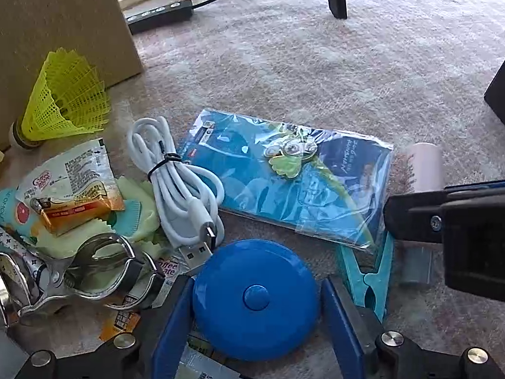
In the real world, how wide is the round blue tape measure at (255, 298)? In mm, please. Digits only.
48
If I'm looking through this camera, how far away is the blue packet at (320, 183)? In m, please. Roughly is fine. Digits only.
0.13
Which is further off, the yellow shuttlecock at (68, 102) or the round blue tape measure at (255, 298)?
yellow shuttlecock
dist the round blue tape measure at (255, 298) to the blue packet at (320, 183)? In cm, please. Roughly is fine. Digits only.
6
